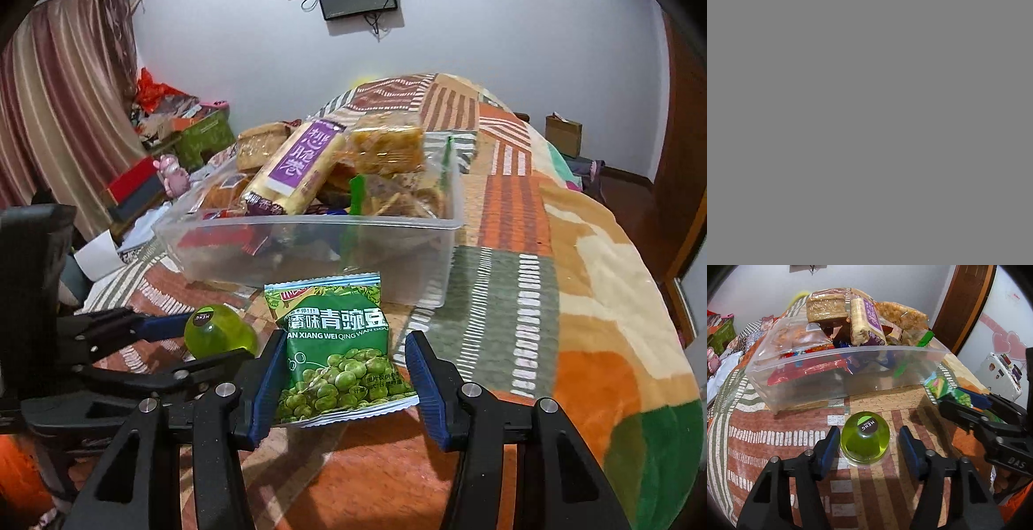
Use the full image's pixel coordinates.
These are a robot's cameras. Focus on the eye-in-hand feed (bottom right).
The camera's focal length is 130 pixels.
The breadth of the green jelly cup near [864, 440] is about 0.043 m.
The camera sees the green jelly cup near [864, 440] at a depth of 0.095 m.
